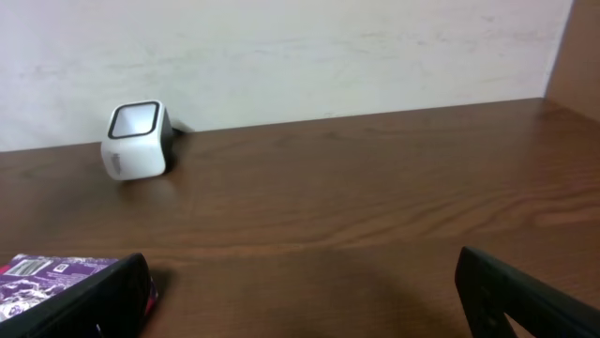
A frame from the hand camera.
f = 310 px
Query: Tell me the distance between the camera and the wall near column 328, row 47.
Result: 539 mm
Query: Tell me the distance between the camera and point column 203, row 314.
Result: 268 mm
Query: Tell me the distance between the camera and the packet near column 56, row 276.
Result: 240 mm
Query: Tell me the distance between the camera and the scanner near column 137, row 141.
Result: 441 mm
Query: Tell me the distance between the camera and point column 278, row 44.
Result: 530 mm
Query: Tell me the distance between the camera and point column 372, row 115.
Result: 615 mm
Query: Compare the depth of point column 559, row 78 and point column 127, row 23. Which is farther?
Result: Point column 559, row 78
